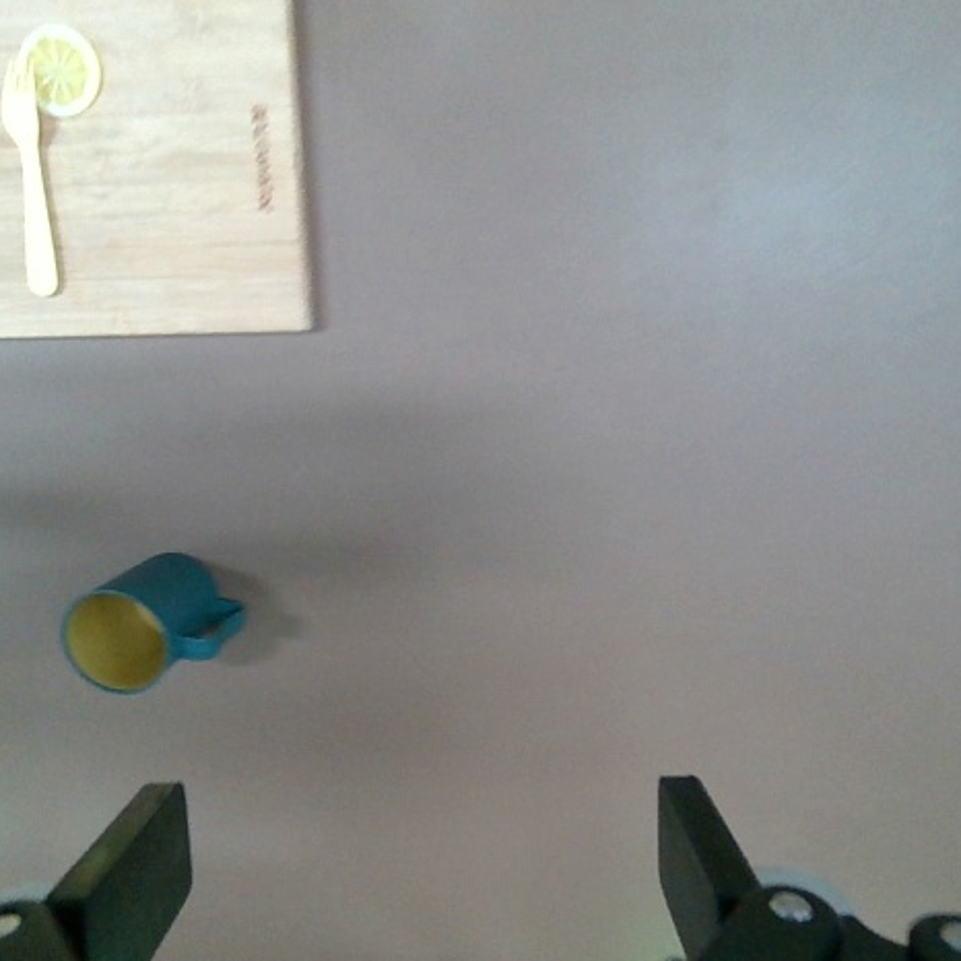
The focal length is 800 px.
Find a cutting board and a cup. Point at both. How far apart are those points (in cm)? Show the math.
Cutting board: pixel (176, 176), depth ≈ 57.5 cm
Cup: pixel (153, 617), depth ≈ 56.2 cm
Gap in the image plane ≈ 31.8 cm
Depth gap = 57.5 − 56.2 = 1.3 cm
Total distance = √(gap in the image plane² + depth gap²) = √(31.8² + 1.3²) = 31.8 cm
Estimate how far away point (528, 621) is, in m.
0.639
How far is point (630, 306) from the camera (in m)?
0.572
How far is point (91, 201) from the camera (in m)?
0.585
